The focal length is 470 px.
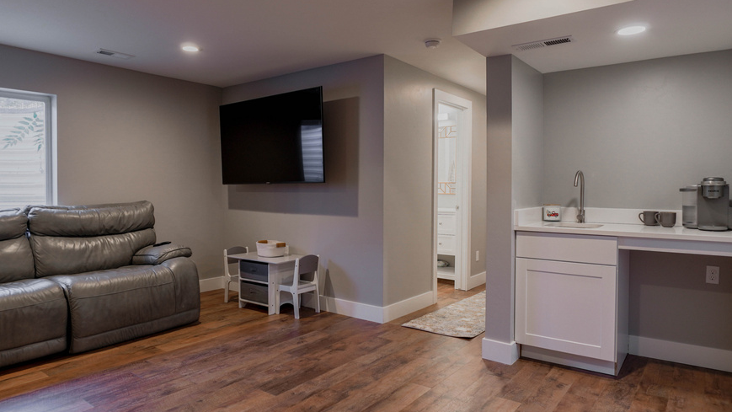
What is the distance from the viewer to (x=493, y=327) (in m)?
3.17

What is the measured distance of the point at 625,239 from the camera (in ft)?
9.09

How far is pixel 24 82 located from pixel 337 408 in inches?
140

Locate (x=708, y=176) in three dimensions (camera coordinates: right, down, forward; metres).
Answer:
(2.20, -0.19, 3.08)

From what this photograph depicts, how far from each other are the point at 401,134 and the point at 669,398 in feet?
8.54

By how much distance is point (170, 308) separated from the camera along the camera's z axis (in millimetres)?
3662

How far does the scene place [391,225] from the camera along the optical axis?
4023 mm

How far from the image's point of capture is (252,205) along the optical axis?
4.97 metres

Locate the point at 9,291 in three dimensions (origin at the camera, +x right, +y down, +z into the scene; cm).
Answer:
(-226, 54, 290)

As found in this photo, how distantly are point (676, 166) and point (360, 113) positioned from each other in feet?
7.75

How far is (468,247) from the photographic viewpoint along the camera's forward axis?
5.20 meters

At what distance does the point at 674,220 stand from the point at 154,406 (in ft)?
10.7

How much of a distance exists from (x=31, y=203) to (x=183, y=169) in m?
1.39

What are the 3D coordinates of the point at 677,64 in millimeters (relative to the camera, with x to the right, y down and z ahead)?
(2067, -942, 3156)

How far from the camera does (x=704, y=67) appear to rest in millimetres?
3073

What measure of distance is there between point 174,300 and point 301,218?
4.49ft

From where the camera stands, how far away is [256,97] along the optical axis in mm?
4853

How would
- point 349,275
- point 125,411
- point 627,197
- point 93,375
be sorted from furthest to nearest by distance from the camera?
point 349,275 → point 627,197 → point 93,375 → point 125,411

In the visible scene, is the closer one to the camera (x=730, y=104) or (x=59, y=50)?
(x=730, y=104)

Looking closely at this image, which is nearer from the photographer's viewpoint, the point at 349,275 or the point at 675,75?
the point at 675,75

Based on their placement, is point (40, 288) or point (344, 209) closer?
point (40, 288)

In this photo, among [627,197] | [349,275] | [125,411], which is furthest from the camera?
[349,275]

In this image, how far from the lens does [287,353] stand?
3215 millimetres
